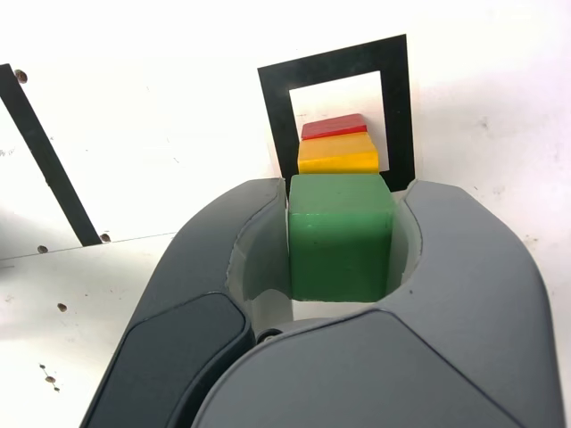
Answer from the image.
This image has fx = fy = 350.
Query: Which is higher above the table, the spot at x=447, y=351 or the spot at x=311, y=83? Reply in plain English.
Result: Of the spot at x=447, y=351 and the spot at x=311, y=83, the spot at x=447, y=351 is higher.
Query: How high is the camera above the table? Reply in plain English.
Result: The lens's height over the table is 25.2 cm.
